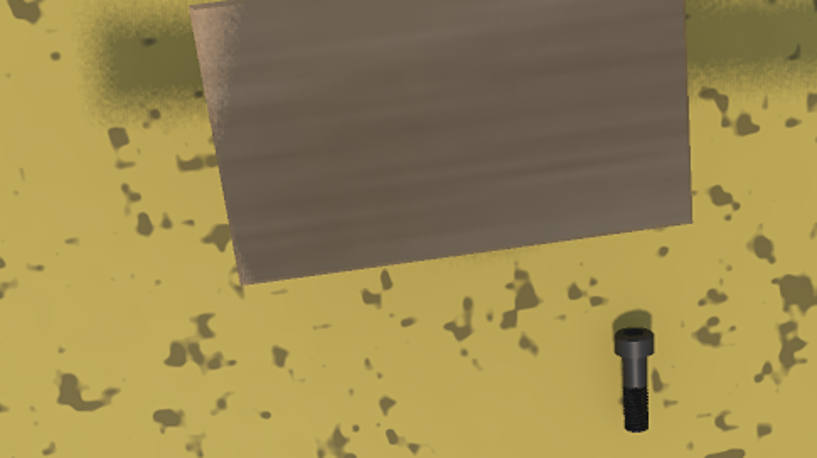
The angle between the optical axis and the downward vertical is 12 degrees.
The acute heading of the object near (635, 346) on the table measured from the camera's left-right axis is 84 degrees.
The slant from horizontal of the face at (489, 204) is 0 degrees.
